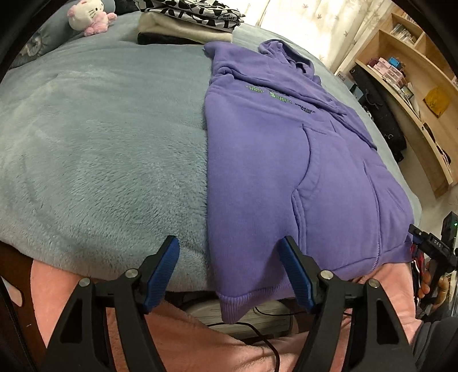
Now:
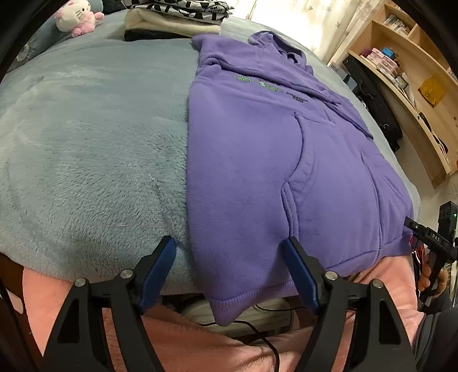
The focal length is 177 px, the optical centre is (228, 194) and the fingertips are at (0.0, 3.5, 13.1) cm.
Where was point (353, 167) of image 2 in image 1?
[356, 177]
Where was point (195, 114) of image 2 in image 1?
[212, 123]
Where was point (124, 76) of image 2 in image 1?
[141, 80]
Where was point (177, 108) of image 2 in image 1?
[194, 116]
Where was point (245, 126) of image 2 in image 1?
[258, 136]
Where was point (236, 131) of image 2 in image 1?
[250, 141]
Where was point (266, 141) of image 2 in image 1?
[277, 151]
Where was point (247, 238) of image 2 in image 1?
[261, 238]
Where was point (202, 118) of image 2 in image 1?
[219, 127]
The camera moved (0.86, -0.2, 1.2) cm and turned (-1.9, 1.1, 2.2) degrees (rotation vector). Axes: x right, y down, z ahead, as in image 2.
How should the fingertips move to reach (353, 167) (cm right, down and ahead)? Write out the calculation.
Same point in image 1: (356, 177)
Lens distortion: too large to triangulate
Estimated depth ≈ 17.1 cm
Right of the camera ≈ 15.0 cm
Down from the camera ≈ -3.3 cm
From the fingertips = (right, down, depth) − fingertips = (15.0, -3.3, 17.1) − (0.0, 3.5, 13.1) = (15.0, -6.8, 4.0) cm
Between the fingers? no
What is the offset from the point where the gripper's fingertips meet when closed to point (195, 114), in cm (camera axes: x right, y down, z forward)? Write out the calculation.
Same point in image 1: (212, 123)
Lens distortion: too large to triangulate
Estimated depth ≈ 13.7 cm
Right of the camera ≈ -2.8 cm
Down from the camera ≈ -6.8 cm
From the fingertips = (right, down, depth) − fingertips = (-2.8, -6.8, 13.7) − (0.0, 3.5, 13.1) = (-2.8, -10.3, 0.6) cm
Between the fingers? no
